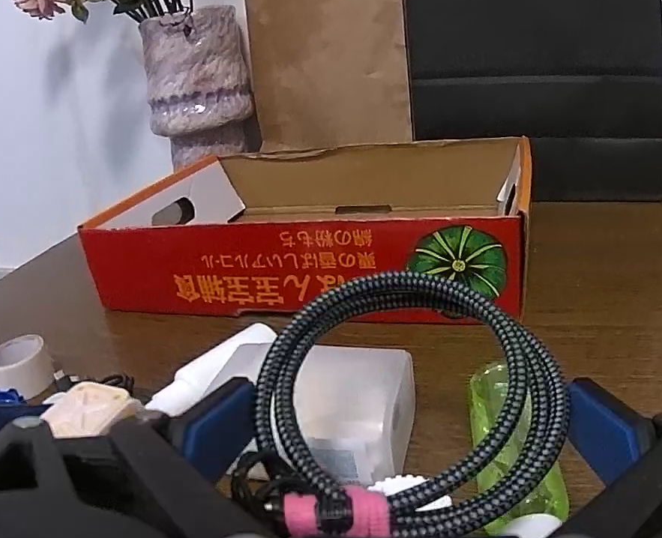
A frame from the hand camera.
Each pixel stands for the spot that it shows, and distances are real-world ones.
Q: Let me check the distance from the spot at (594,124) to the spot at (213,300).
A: 38.2 centimeters
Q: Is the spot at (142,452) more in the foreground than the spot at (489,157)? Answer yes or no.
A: Yes
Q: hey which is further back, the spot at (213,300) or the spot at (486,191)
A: The spot at (486,191)
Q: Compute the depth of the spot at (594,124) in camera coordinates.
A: 47.8 centimeters
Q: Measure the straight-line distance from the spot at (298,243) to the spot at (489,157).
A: 24.5 centimeters
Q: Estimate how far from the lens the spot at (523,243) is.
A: 29.7 centimeters
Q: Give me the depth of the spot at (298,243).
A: 34.1 centimeters
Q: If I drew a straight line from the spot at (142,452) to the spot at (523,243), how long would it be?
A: 26.0 centimeters
